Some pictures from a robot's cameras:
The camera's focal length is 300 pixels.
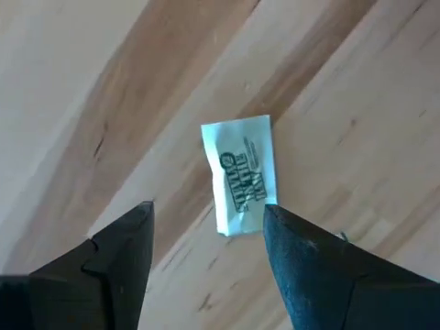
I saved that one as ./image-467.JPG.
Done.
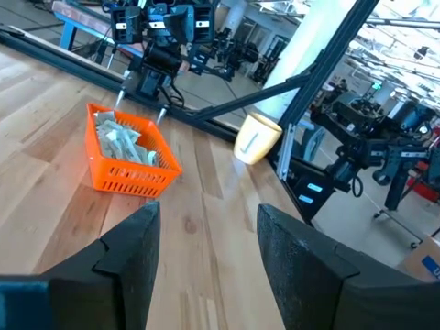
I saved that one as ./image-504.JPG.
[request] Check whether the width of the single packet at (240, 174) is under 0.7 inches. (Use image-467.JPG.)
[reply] no
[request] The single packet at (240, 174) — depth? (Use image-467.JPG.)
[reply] Maybe 6.2 inches.
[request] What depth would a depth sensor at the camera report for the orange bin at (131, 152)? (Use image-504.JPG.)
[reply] Depth: 15.7 inches.
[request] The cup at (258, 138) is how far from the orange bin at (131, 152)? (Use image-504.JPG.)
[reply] It's about 14.3 inches.
